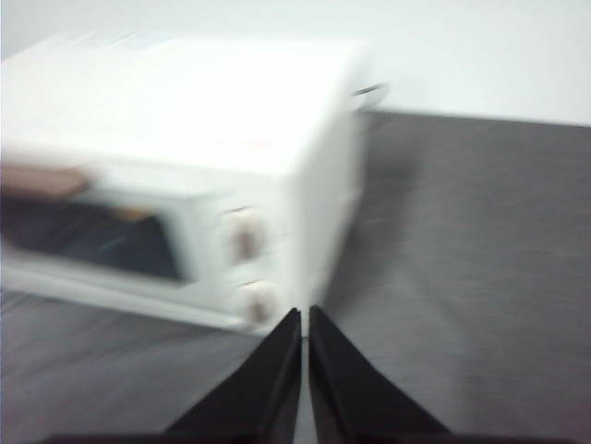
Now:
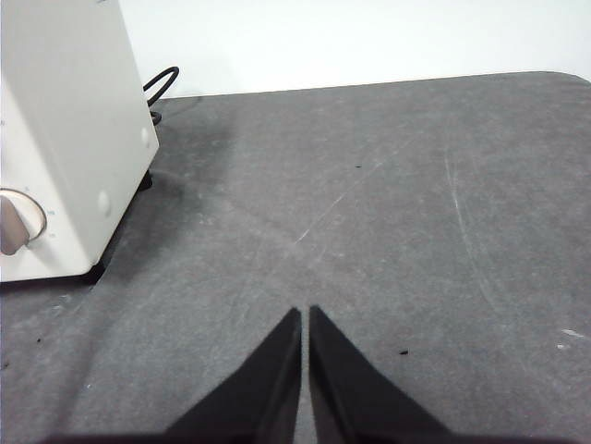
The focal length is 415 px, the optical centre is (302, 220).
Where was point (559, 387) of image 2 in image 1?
out of view
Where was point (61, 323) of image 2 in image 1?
hidden
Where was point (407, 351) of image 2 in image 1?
out of view
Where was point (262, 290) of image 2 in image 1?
[433, 390]
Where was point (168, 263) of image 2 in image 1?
[354, 329]
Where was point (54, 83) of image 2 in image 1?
[310, 206]
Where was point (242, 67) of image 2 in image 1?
[435, 92]
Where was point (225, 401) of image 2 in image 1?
on the gripper
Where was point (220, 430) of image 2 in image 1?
on the gripper
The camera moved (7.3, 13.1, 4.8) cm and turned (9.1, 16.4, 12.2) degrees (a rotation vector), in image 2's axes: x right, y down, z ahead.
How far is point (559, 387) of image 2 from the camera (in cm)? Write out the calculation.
Match in image 1: out of view, so can't triangulate
Depth: about 22.5 cm
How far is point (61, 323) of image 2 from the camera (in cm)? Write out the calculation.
Match in image 1: hidden, so can't triangulate
Depth: about 28.6 cm
